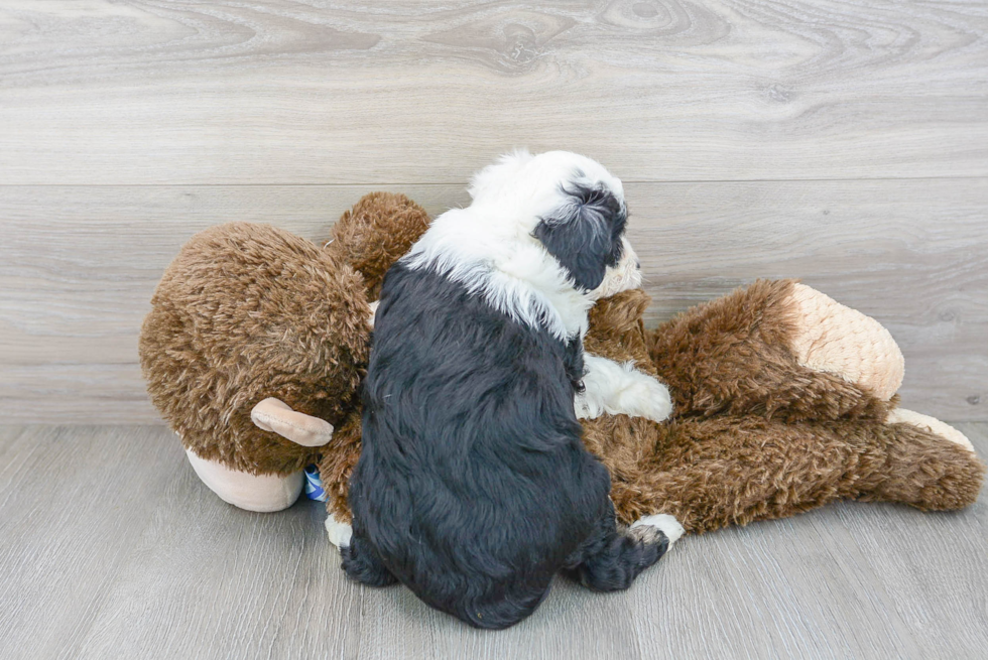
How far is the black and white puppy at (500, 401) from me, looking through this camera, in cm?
The black and white puppy at (500, 401) sits about 57.0 cm away.
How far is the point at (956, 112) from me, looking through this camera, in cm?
The point at (956, 112) sits about 73.5 cm away.
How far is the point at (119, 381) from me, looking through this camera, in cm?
The point at (119, 381) sits about 82.2 cm away.
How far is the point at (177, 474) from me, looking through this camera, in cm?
The point at (177, 474) sits about 77.2 cm away.
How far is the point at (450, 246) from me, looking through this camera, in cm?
The point at (450, 246) sits about 60.7 cm away.
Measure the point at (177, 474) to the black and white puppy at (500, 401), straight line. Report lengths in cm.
Roughly 34.4 cm in a straight line.
